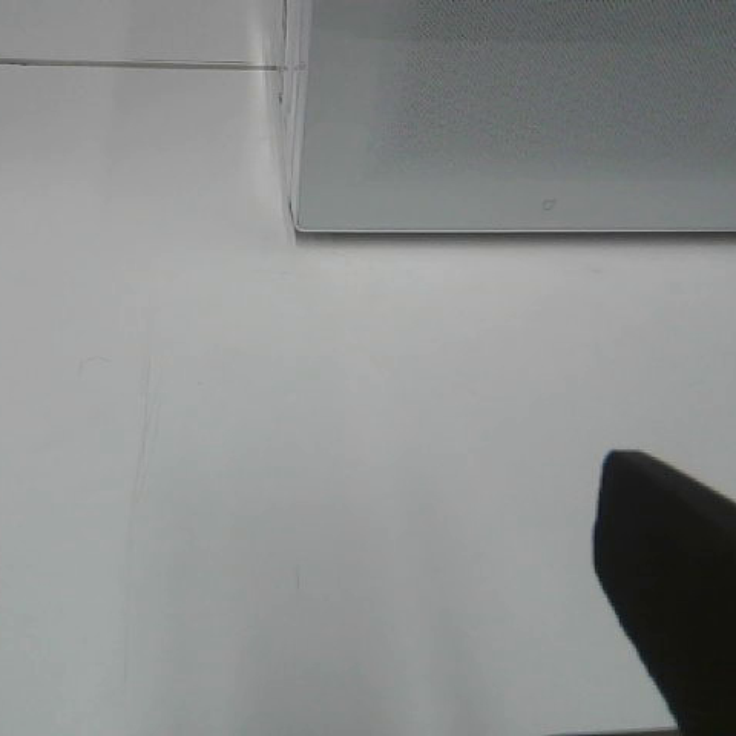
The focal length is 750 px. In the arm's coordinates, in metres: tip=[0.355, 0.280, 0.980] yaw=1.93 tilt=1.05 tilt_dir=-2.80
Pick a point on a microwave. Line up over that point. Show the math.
Microwave: pixel (437, 115)
Going straight down, the gripper lands: below the image
Gap right in the image ≈ 0.097 m
Gap up in the image ≈ 0.346 m
Image right, in the arm's axes = (cos(yaw), sin(yaw)) = (cos(1.93), sin(1.93)) = (-0.352, 0.936)
Image up, in the arm's axes = (-sin(yaw), cos(yaw)) = (-0.936, -0.352)
Move = gap right × image right + gap up × image up = 0.097 × (-0.352, 0.936) + 0.346 × (-0.936, -0.352) = (-0.358, -0.031) m
Goal = tip + move = (0.355, 0.280) + (-0.358, -0.031) = (-0.003, 0.249) m
Distance to move = √((-0.358)² + (-0.031)²) = 0.359 m
Lined up already (within 0.02 m)? 0.359 ≥ 0.02, so no
